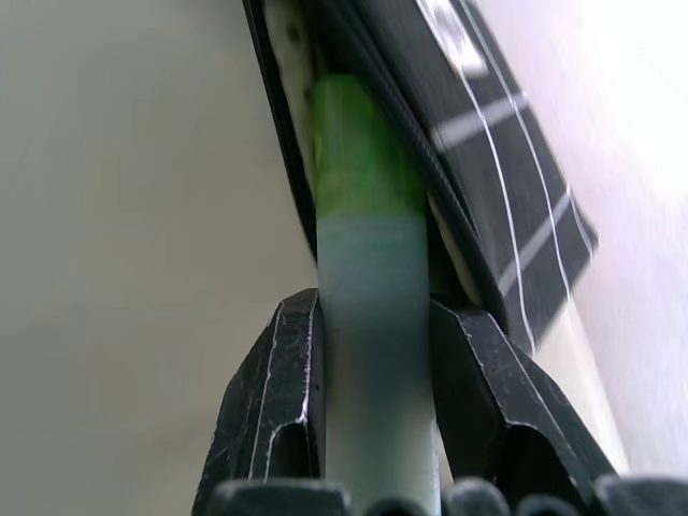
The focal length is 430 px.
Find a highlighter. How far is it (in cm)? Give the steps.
Location: (371, 270)
Endpoints: (321, 297), (429, 292)
Size in the image = √((429 − 321)² + (297 − 292)²) = 108 px
Real size ≈ 2.2 cm
Depth = focal length × real size ÷ size in the image = 430 × 2.2 ÷ 108 = 8.8 cm
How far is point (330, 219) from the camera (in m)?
0.088
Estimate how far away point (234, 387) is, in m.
0.064
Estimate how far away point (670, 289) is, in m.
0.250
